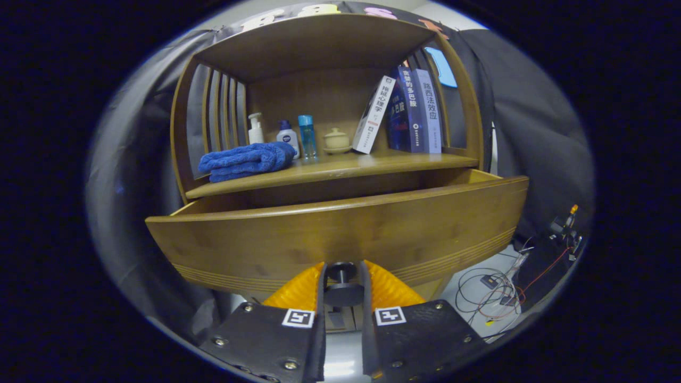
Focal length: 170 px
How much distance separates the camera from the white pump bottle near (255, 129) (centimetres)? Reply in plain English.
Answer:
In camera coordinates, the white pump bottle near (255, 129) has a depth of 43.1 centimetres.
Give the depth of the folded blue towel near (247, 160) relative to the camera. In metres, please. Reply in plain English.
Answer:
The z-distance from the camera to the folded blue towel near (247, 160) is 0.260 metres.
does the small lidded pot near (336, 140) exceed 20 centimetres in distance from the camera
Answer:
yes
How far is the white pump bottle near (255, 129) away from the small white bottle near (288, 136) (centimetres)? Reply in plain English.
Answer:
The actual distance between the white pump bottle near (255, 129) and the small white bottle near (288, 136) is close to 10.6 centimetres.
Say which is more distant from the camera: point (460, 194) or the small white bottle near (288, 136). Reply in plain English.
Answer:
Between point (460, 194) and the small white bottle near (288, 136), the more distant from the lens is the small white bottle near (288, 136).
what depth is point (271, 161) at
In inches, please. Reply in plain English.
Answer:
Measured from the camera, point (271, 161) is 10.7 inches away.
